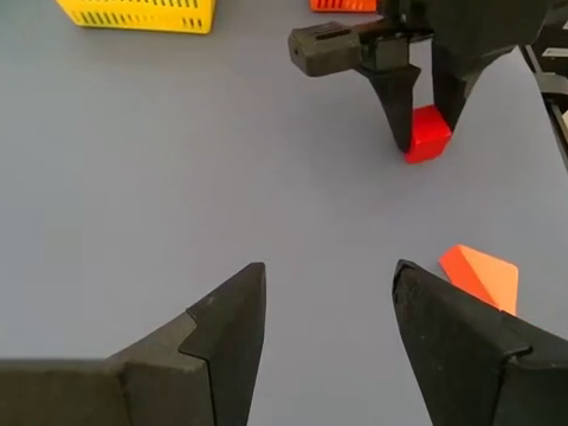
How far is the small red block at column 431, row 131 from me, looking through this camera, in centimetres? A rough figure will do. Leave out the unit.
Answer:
28
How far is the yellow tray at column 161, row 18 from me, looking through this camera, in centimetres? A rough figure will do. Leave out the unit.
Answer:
34
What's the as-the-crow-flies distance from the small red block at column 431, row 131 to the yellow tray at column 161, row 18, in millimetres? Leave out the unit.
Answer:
255
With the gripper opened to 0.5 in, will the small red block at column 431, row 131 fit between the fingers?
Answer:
No
